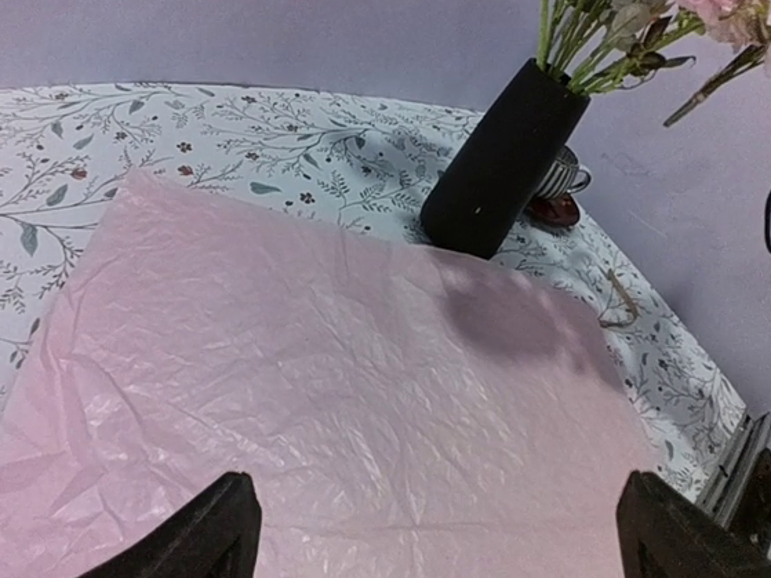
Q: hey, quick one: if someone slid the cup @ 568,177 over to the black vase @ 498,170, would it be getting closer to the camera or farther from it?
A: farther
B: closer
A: B
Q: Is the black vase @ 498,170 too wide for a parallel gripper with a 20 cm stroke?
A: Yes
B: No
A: B
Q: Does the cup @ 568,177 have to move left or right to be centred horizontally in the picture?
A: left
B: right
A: A
